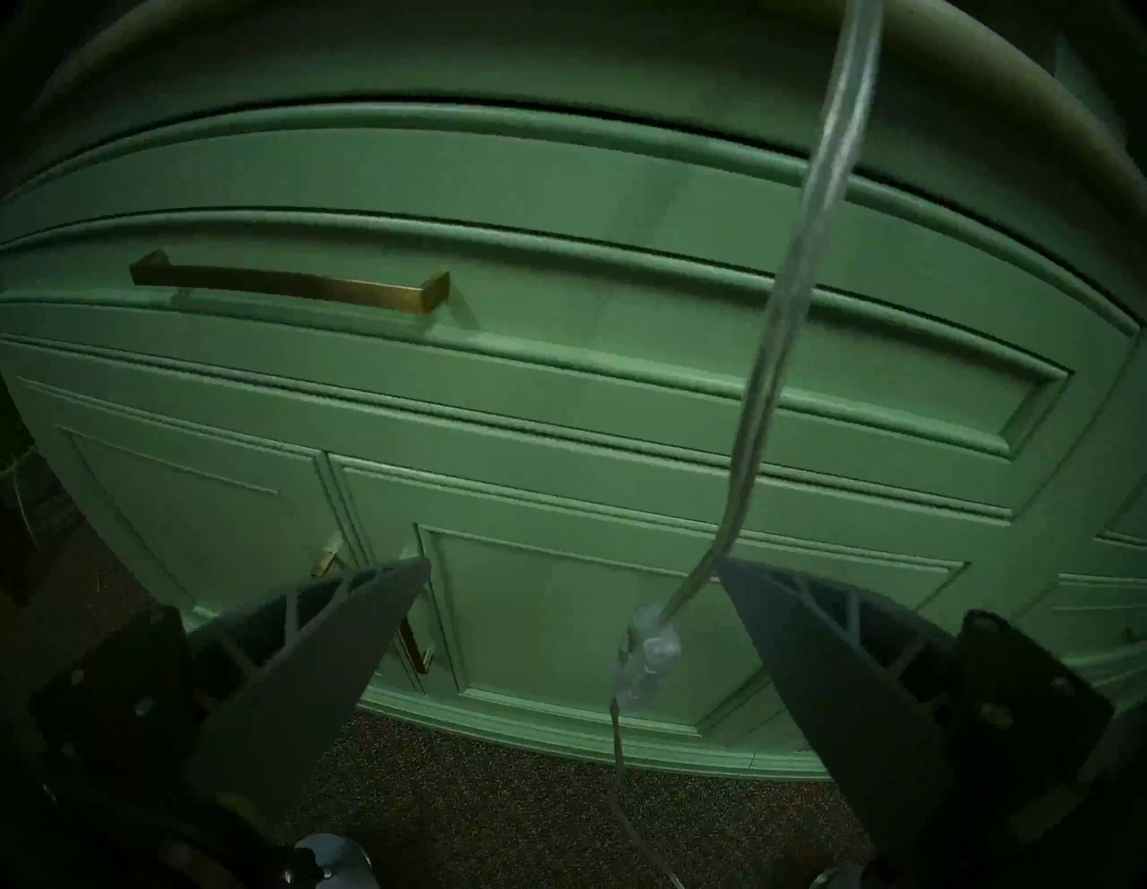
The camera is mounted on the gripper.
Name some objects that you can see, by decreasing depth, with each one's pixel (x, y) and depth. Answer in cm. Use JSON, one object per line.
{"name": "green cabinet", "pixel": [959, 425], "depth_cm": 17.9}
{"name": "clear electrical cord", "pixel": [846, 108], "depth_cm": 5.8}

